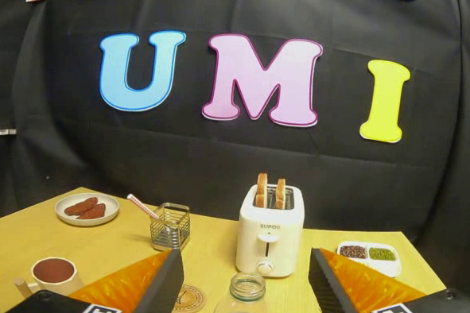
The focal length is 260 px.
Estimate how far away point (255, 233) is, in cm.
43.3
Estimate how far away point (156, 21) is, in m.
0.75
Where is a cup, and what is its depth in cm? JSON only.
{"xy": [54, 270], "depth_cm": 28.1}
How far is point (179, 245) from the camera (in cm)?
51.5
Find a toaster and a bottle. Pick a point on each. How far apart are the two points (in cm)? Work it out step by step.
Toaster: at (269, 226), depth ≈ 42.8 cm
Bottle: at (241, 310), depth ≈ 18.2 cm
Offset across the image ≈ 4.1 cm
Depth offset = 42.8 - 18.2 = 24.6 cm
Total distance = sqrt(offset across the image^2 + depth offset^2) = sqrt(4.1^2 + 24.6^2) = 24.9 cm
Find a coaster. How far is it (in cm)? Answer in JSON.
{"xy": [188, 306], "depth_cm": 33.4}
